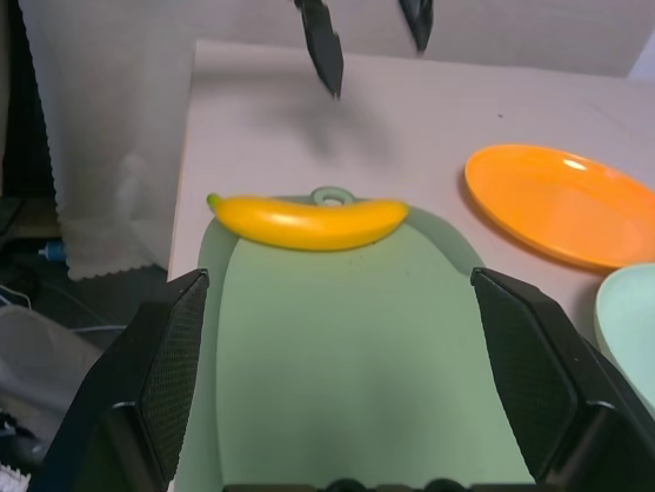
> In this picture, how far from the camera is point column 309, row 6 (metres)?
roughly 0.362m
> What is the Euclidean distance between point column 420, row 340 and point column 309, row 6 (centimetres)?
roughly 26.5cm
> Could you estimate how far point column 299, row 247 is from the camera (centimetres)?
roughly 33.7cm
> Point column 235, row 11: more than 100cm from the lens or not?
no
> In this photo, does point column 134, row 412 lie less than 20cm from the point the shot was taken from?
yes
